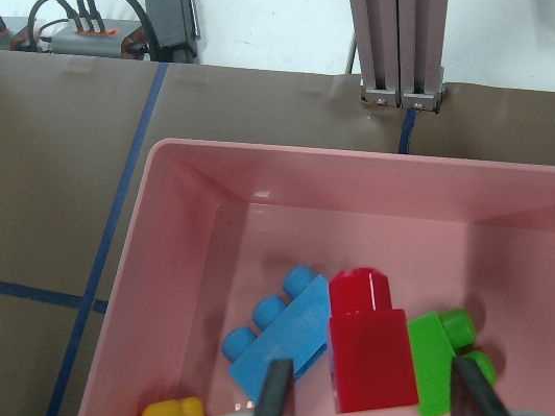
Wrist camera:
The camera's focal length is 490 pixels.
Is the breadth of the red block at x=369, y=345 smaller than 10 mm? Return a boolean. false
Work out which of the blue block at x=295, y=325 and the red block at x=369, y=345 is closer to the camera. red block
